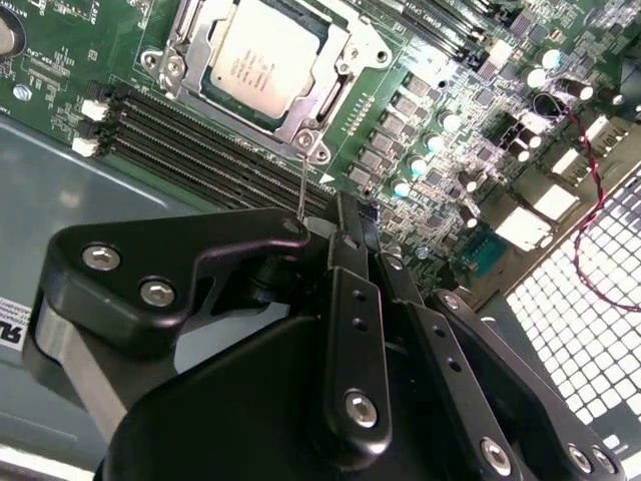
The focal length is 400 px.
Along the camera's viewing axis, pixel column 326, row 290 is 4 inches out.
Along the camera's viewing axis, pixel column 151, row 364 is 3 inches out.
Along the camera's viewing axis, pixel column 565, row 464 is 3 inches out.
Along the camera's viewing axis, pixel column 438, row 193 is 9 inches out.
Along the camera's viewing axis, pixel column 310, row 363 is 3 inches out.
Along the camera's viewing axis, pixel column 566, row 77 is 7 inches out.
